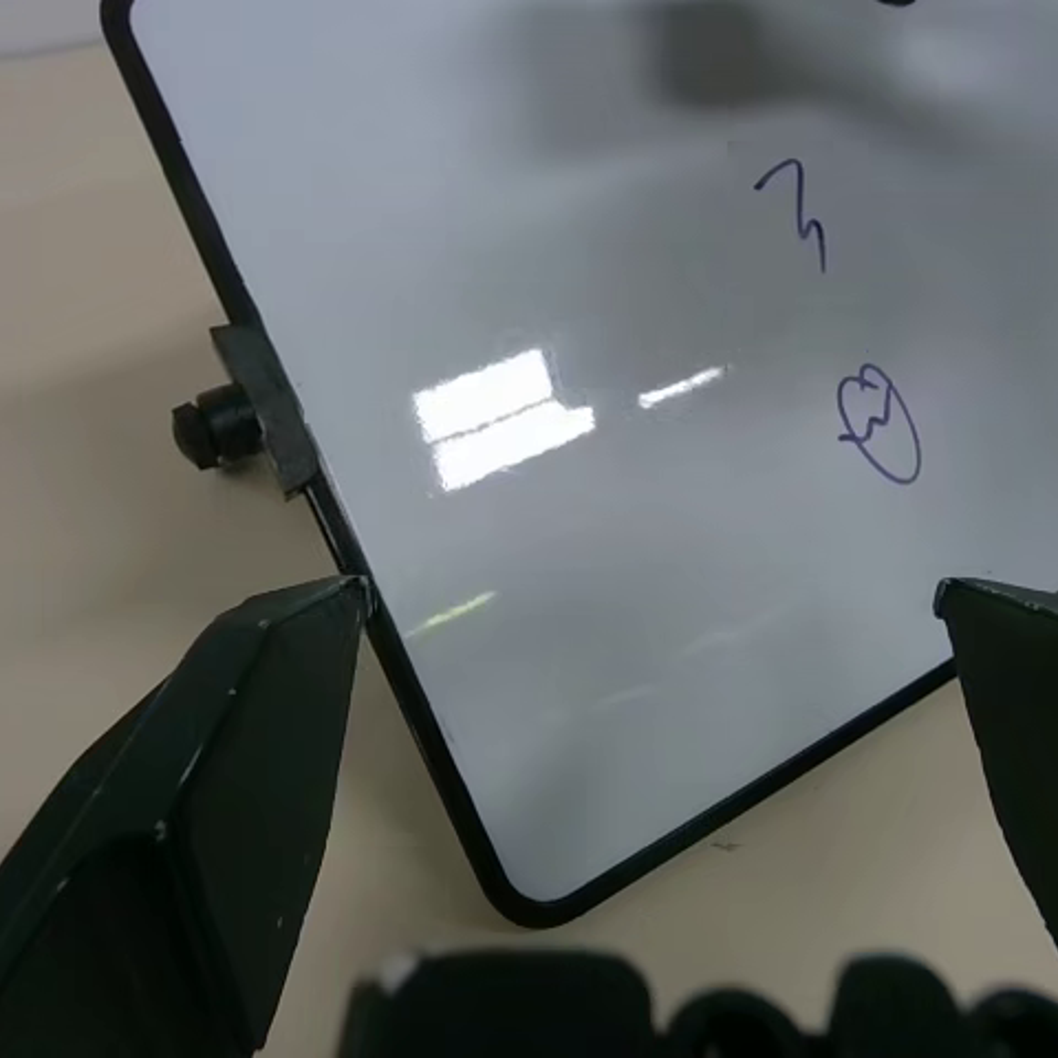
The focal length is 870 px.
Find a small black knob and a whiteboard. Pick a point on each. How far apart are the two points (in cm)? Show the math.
Small black knob: pixel (217, 428), depth ≈ 15.2 cm
Whiteboard: pixel (702, 329), depth ≈ 19.2 cm
Offset across the image ≈ 9.4 cm
Depth offset = 19.2 − 15.2 = 4.0 cm
Total distance = √(offset across the image² + depth offset²) = √(9.4² + 4.0²) = 10.2 cm
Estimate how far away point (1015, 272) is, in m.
0.225
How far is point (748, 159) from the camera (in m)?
0.202
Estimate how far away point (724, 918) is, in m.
0.176
